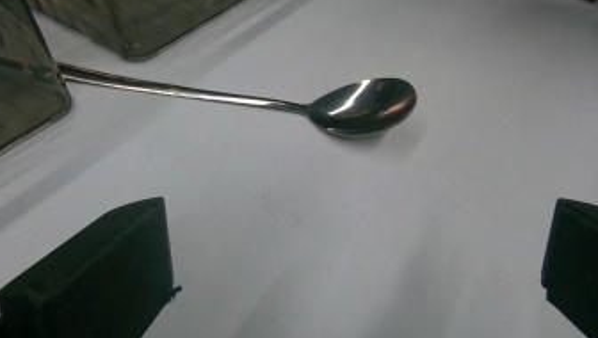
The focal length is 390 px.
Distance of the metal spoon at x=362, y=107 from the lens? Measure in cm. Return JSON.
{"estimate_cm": 17.4}
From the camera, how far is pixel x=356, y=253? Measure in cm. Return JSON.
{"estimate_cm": 14.3}
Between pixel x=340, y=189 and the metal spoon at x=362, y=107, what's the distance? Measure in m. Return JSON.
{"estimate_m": 0.039}
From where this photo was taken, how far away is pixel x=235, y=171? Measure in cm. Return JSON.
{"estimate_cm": 16.4}
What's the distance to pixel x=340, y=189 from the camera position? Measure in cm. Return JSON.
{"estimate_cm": 16.3}
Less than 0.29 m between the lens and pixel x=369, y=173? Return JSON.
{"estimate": true}
